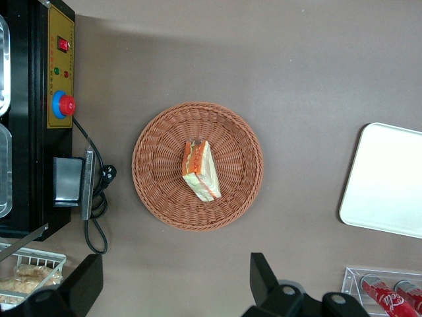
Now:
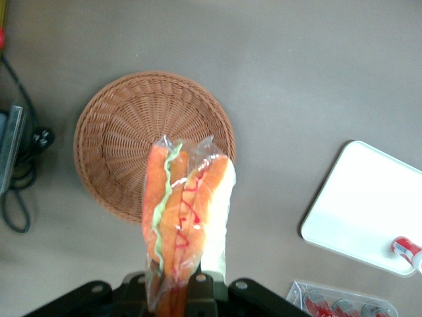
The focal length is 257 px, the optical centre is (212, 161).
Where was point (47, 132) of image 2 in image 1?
[110, 168]
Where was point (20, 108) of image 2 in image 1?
[92, 152]
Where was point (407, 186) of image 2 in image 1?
out of view
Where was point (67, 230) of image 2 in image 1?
[136, 247]
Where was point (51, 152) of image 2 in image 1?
[115, 185]
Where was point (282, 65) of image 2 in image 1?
[287, 74]
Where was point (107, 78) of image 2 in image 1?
[148, 117]
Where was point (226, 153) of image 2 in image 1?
[254, 157]
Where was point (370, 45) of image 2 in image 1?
[362, 38]
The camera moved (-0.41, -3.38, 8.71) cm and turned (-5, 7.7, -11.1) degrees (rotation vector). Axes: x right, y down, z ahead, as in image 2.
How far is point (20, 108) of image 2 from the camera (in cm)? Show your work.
Match in image 1: (92, 152)
Lens distortion: small
Corrected for the turn = (92, 152) rotated by (5, -7.7, 11.1) degrees = (52, 99)
Disparity in x = 52 - 20 = 32 px
Pixels from centre = 52 - 212 = -160 px
Depth = (focal length * move right - pixels from centre * move ahead) / disparity = (257 * (-0.41) - (-160) * 8.71) / 32 = (-105.37 - (-1393.6)) / 32 = 1288.23 / 32 = 40.3 cm
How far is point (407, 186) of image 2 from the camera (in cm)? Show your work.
Match in image 1: out of view, so can't triangulate
Depth ~ 62.5 cm
